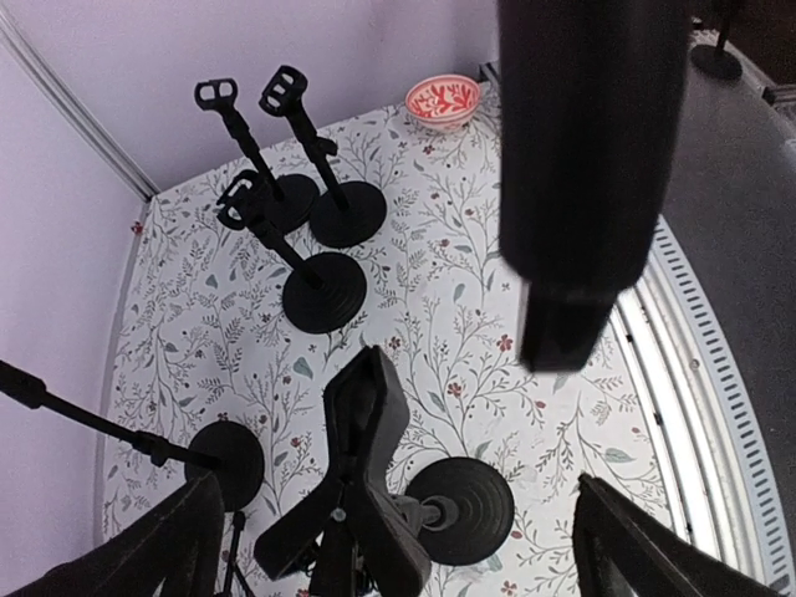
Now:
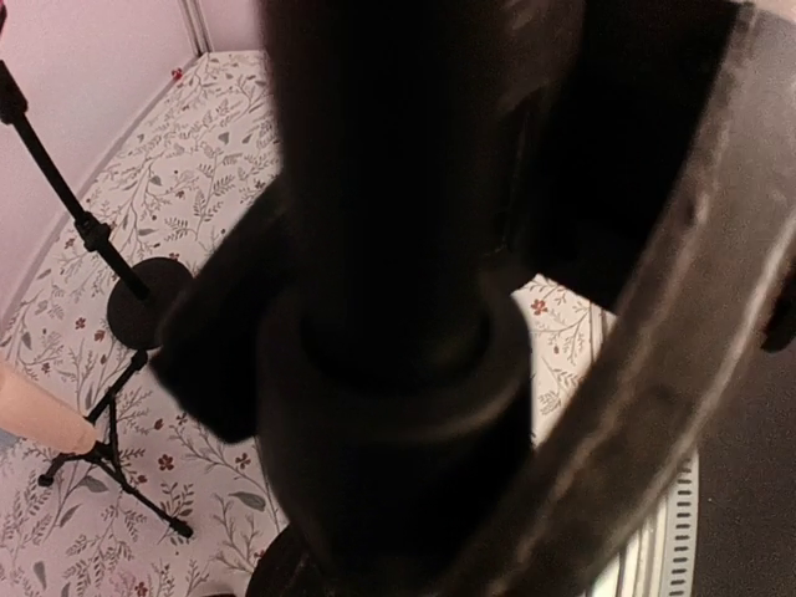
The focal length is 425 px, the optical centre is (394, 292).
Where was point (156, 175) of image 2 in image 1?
[168, 343]
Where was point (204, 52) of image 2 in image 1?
[152, 196]
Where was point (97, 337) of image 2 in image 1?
hidden
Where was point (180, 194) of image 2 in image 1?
[199, 353]
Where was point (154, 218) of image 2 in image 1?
[187, 385]
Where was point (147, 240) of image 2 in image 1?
[191, 409]
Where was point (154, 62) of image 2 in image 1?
[112, 225]
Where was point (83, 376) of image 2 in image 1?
hidden
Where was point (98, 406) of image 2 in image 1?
[226, 576]
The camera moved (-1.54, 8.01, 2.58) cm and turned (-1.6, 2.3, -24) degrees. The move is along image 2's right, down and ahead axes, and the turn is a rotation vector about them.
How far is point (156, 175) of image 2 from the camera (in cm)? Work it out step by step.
Match in image 1: (168, 343)
Lens distortion: too large to triangulate
Depth by eye ≈ 52.8 cm
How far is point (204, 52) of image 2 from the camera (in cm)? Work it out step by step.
Match in image 1: (152, 196)
Lens distortion: too large to triangulate
Depth by eye ≈ 75.4 cm
